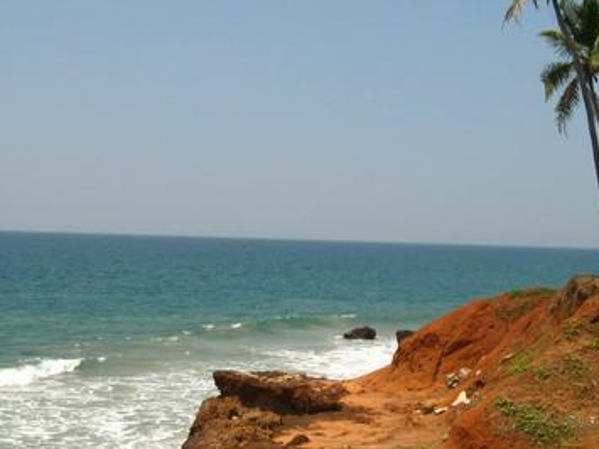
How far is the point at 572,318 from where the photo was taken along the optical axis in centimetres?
1533

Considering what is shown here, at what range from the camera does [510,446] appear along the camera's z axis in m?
11.9

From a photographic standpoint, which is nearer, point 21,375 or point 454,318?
point 454,318

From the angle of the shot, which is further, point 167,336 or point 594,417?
point 167,336

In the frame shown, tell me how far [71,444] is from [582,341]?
13456 millimetres

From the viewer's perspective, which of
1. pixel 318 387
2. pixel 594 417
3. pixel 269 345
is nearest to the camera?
pixel 594 417

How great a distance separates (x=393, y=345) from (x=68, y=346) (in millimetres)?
16135

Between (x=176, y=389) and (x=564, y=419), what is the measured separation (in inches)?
716

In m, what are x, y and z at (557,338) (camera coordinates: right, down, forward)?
(5.12, 2.26, 14.81)

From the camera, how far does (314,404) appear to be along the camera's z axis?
17.9 meters

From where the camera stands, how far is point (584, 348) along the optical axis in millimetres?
14132

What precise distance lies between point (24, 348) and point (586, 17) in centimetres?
2870

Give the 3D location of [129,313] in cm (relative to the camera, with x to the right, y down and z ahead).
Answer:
(-1125, 595, 5263)

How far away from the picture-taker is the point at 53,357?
3514 centimetres

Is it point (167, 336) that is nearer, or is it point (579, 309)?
point (579, 309)

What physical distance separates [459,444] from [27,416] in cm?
1569

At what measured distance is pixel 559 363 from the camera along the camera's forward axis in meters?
13.8

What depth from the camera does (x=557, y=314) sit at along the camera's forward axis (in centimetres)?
1672

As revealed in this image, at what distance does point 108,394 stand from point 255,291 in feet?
156

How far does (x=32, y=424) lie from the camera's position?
22.7m

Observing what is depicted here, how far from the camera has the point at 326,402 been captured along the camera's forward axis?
17877mm

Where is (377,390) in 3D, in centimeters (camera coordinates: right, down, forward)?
(204, 436, 1994)

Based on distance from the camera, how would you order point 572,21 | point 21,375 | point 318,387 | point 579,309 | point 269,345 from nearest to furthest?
point 579,309 → point 318,387 → point 572,21 → point 21,375 → point 269,345
